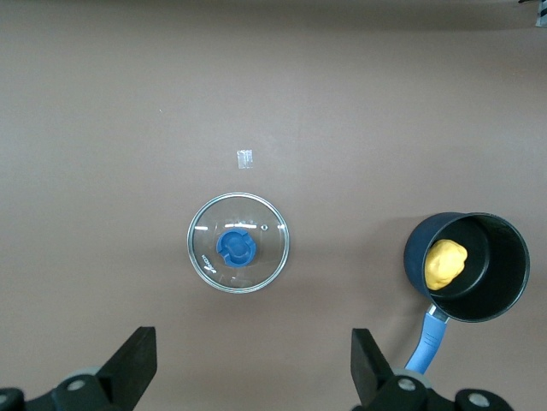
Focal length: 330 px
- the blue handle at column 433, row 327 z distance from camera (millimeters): 504
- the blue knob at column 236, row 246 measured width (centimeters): 5.3
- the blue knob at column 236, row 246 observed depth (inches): 20.3
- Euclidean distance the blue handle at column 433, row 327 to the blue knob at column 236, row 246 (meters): 0.328
